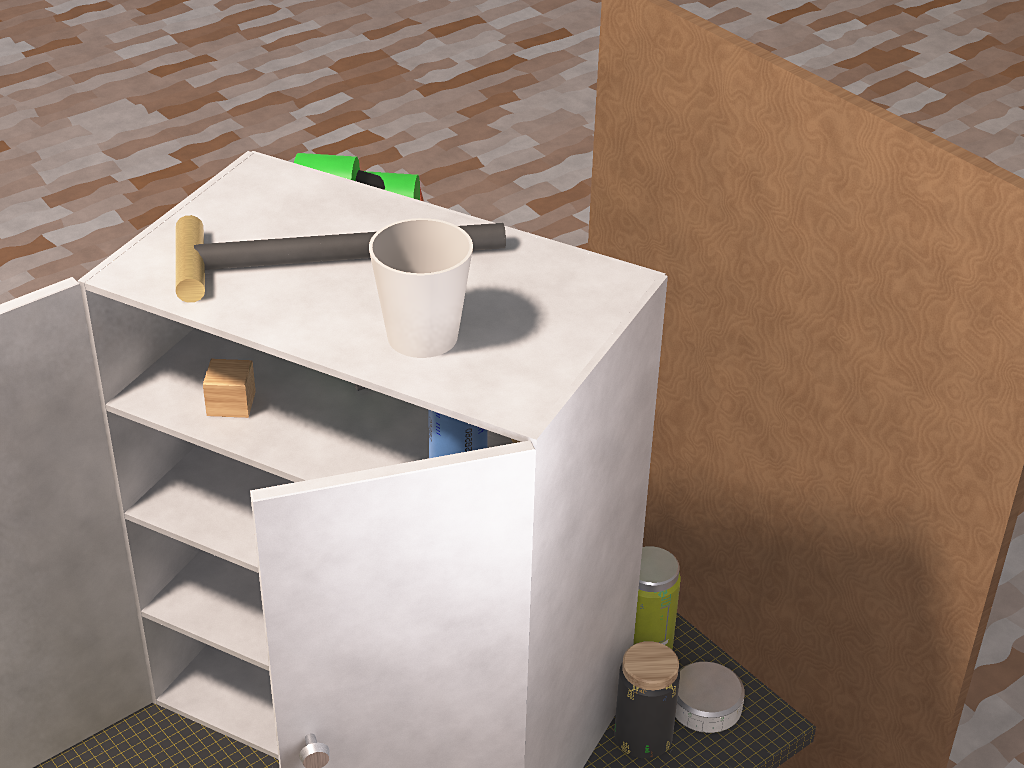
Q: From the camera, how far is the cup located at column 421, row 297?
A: Approx. 1.40 meters
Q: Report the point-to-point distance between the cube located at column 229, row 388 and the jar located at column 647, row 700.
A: Approx. 0.58 meters
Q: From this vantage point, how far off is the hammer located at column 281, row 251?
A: Approx. 1.55 meters
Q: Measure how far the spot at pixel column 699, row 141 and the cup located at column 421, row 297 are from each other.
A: Approx. 0.81 meters
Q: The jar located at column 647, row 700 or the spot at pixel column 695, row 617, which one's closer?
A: The jar located at column 647, row 700
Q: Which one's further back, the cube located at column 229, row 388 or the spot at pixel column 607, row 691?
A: The spot at pixel column 607, row 691
